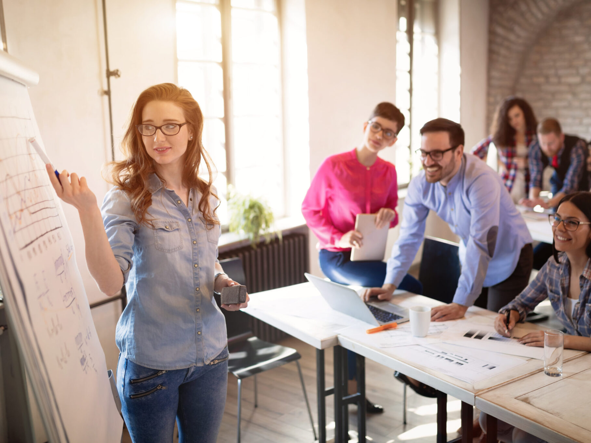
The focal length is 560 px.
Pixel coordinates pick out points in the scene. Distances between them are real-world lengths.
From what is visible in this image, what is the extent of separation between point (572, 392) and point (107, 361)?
2.42m

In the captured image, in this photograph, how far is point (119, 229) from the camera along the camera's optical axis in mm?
1479

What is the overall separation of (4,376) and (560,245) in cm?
251

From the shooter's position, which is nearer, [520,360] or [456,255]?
[520,360]

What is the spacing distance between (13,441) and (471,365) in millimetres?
2227

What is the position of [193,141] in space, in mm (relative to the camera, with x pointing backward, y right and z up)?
(-1684, -309, 243)

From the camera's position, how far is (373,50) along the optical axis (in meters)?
5.09

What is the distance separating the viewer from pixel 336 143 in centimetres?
471

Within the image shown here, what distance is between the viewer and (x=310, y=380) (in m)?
3.60

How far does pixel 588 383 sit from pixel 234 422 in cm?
194

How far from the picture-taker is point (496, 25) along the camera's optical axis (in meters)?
6.79

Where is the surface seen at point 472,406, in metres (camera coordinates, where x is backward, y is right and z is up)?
(-1.91, 0.60, -0.63)

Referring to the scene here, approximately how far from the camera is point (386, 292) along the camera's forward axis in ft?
8.57

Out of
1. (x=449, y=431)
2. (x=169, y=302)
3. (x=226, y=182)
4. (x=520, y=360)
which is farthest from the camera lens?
(x=226, y=182)

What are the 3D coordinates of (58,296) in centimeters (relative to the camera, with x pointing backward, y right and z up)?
(-133, -57, -18)

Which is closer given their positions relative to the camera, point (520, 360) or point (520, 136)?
point (520, 360)

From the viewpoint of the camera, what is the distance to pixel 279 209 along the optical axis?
4685 millimetres

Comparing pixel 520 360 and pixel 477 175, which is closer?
pixel 520 360

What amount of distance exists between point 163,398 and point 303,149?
10.3 feet

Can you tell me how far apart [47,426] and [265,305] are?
4.71 feet

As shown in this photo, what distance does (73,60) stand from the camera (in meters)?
2.80

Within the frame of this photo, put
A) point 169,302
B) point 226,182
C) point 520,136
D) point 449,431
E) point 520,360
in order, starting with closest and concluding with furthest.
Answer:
1. point 169,302
2. point 520,360
3. point 449,431
4. point 226,182
5. point 520,136

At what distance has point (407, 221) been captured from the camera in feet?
9.13
